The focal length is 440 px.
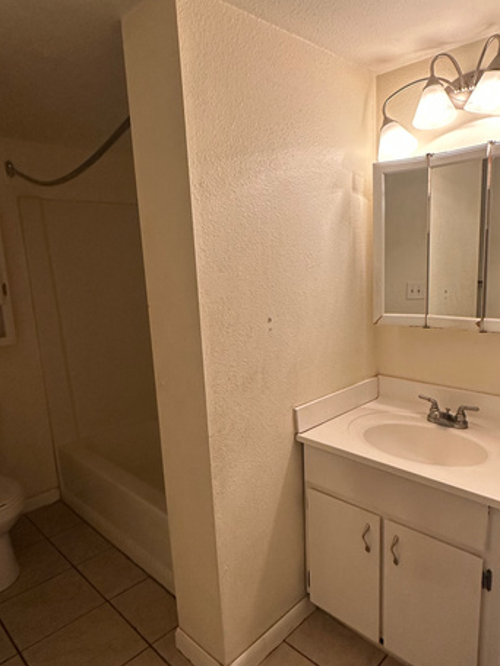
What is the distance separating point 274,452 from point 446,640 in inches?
30.4

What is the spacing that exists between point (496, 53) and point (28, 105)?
6.04 ft

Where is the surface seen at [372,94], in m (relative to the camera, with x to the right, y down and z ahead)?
(0.51, -0.98, 1.79)

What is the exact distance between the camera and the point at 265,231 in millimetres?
1401

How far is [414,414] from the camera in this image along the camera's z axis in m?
1.74

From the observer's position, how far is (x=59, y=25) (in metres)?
1.35

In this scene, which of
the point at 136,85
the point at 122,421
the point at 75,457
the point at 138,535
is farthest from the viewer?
the point at 122,421

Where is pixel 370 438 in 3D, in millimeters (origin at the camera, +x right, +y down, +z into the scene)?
(461, 400, 1592)

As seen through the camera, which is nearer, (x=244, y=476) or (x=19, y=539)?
(x=244, y=476)

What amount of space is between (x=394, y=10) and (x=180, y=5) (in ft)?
2.11

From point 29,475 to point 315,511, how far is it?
186 centimetres

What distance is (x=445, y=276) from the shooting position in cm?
160

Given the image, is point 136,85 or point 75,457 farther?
point 75,457

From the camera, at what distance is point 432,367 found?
1.77m

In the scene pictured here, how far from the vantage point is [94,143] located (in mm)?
2583

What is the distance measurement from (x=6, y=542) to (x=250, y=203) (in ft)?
6.26

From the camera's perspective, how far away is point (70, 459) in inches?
101

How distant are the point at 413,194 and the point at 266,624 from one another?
66.8 inches

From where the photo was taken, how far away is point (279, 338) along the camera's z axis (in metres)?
1.49

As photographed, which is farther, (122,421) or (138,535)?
(122,421)

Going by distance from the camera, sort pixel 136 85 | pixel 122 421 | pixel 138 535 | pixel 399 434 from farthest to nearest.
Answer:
pixel 122 421
pixel 138 535
pixel 399 434
pixel 136 85

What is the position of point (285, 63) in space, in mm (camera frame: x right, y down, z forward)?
(125, -864, 1423)

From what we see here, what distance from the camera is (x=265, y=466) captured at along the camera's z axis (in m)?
1.49
